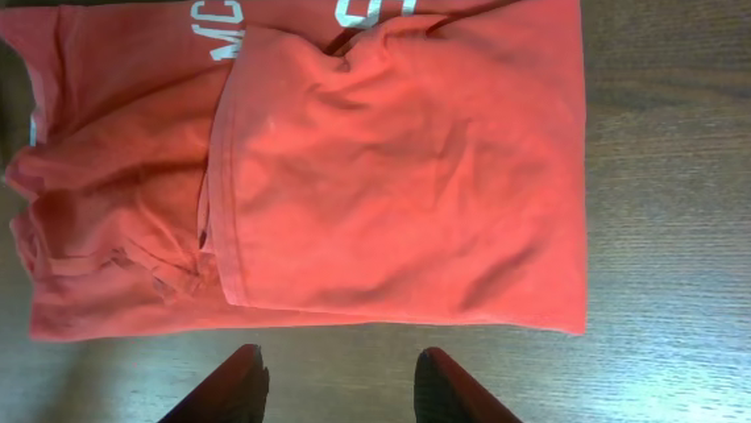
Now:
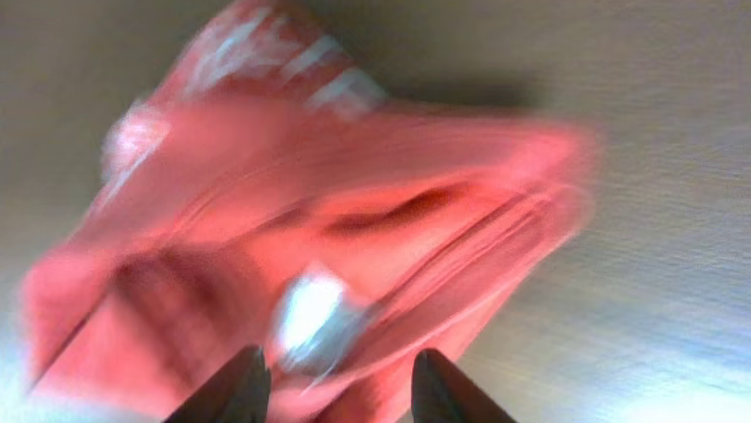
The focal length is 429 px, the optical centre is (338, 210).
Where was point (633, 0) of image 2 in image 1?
out of view
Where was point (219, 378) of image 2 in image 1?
on the gripper
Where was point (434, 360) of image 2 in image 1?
on the gripper
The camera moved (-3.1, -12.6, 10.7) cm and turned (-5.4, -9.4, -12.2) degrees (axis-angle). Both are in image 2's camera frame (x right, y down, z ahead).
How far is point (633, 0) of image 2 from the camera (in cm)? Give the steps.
In image 1: out of view, so can't triangulate
Depth by eye ≈ 15.9 cm
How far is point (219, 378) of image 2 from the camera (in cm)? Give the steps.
In image 1: it moves with the camera, so can't triangulate
Depth by eye ≈ 7.5 cm
